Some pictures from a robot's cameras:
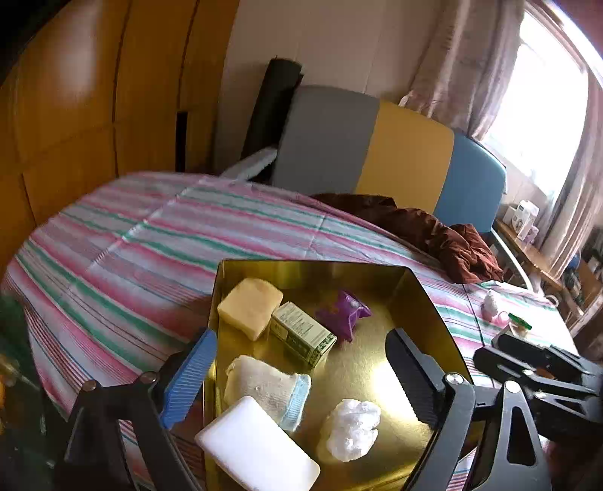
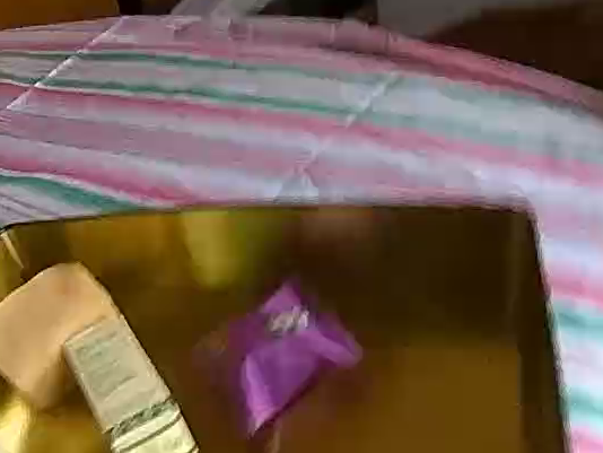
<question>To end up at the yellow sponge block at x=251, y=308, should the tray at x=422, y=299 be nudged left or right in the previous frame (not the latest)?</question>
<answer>Left</answer>
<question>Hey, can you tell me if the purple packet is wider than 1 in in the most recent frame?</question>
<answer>Yes</answer>
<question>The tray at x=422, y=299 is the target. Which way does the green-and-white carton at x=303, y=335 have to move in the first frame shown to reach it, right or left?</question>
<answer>Right</answer>
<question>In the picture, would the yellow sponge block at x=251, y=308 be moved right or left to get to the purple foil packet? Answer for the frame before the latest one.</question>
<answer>Right</answer>
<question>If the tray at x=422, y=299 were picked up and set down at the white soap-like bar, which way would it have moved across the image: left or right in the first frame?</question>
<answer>Left</answer>
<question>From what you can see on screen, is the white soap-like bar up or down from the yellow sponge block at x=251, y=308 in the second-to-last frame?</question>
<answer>Down</answer>
